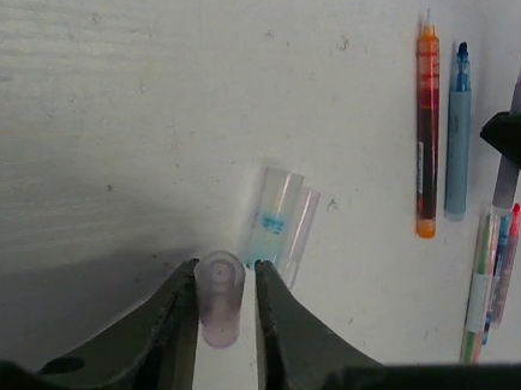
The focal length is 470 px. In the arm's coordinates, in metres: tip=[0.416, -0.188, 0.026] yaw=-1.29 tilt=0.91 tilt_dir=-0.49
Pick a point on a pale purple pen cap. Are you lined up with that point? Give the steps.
Pale purple pen cap: pixel (221, 307)
Spot straight below the gripper: (201, 252)
Error right in the picture ≈ -0.012 m (measured in the arm's xy plane; from this camera angle, the point appears right of the landing spot)
Error up in the picture ≈ -0.006 m
Picture right, in the arm's axes = (cos(yaw), sin(yaw)) = (cos(-1.29), sin(-1.29)) = (0.277, -0.961)
Picture up, in the arm's axes = (-sin(yaw), cos(yaw)) = (0.961, 0.277)
Move = error right × picture right + error up × picture up = -0.012 × (0.277, -0.961) + (-0.006) × (0.961, 0.277) = (-0.009, 0.010) m
New position = tip + move = (0.416, -0.188) + (-0.009, 0.010) = (0.407, -0.178) m
Length of the move = √((-0.009)² + 0.010²) = 0.013 m
Lined up (within 0.02 m)? 0.013 < 0.02, so yes
